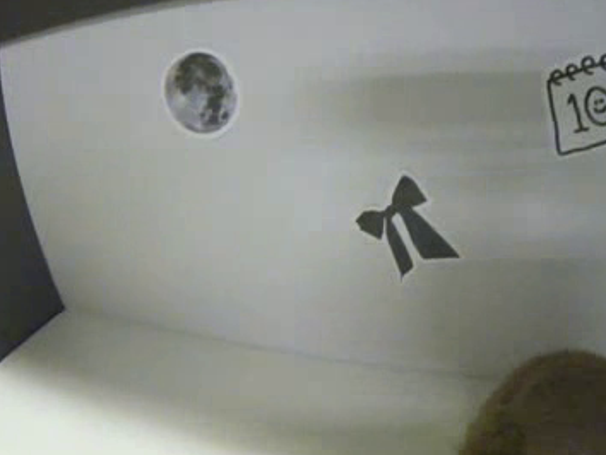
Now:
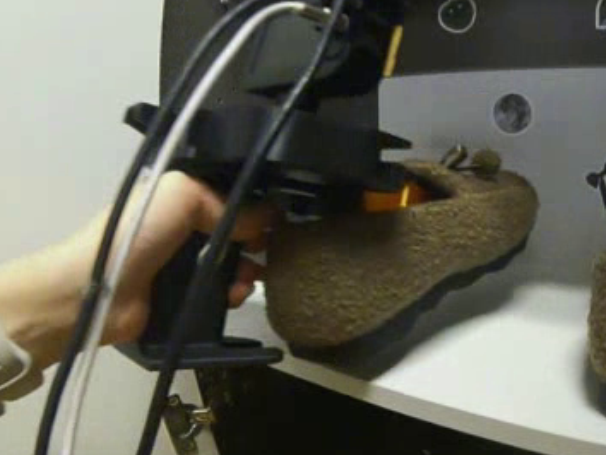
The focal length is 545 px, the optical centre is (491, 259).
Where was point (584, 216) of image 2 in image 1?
[357, 288]
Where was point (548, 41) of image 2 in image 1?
out of view
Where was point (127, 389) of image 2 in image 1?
out of view
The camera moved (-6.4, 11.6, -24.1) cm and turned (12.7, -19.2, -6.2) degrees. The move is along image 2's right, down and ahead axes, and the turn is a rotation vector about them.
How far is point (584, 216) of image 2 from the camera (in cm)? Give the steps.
In image 1: (357, 288)
Lens distortion: too large to triangulate
Depth by eye ≈ 49.1 cm
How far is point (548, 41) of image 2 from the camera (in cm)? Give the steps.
In image 1: out of view, so can't triangulate
Depth by eye ≈ 46.4 cm
